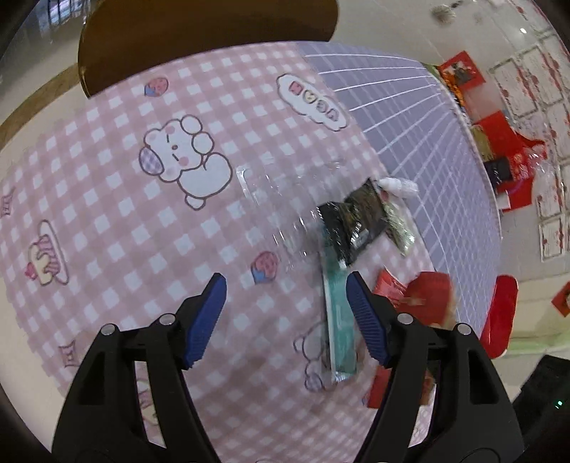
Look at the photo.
sensor-to-pixel column 236, row 291 distance	6.2 in
distance camera to pixel column 452, row 154	16.7 in
farther-by pixel column 407, row 248 vs the pink checked tabletop at column 107, row 220	5.2 in
